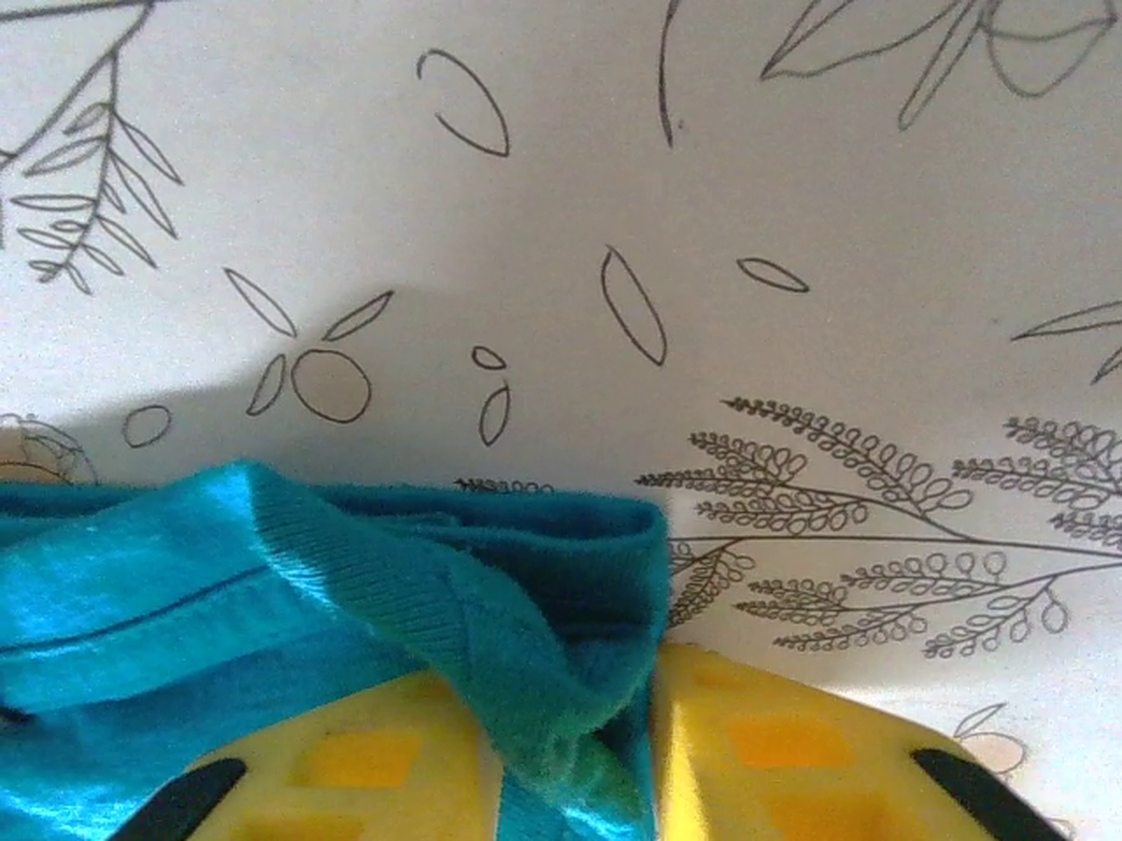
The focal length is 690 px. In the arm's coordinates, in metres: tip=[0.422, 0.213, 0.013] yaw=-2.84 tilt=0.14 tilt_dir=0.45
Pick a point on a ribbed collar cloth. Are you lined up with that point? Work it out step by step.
Ribbed collar cloth: pixel (511, 650)
Where the gripper would land: (574, 680)
Offset right in the image: about -0.005 m
Offset up in the image: about 0.022 m
Image right, in the arm's axes = (cos(yaw), sin(yaw)) = (cos(-2.84), sin(-2.84)) = (-0.955, -0.297)
Image up, in the arm's axes = (-sin(yaw), cos(yaw)) = (0.297, -0.955)
Move = offset right * image right + offset up * image up = -0.005 * (-0.955, -0.297) + 0.022 * (0.297, -0.955) = (0.011, -0.020) m
New position = tip + move = (0.422, 0.213) + (0.011, -0.020) = (0.433, 0.193) m
Distance to move = sqrt(0.011^2 + (-0.020)^2) = 0.023 m
Lined up (within 0.02 m)? 0.023 >= 0.02, so no
